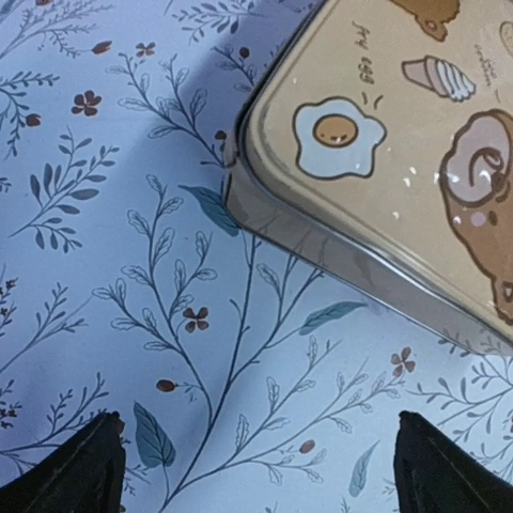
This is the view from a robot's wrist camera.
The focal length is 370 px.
Compared with the fingertips, the floral cloth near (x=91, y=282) sits off to the side by 75 millimetres left.
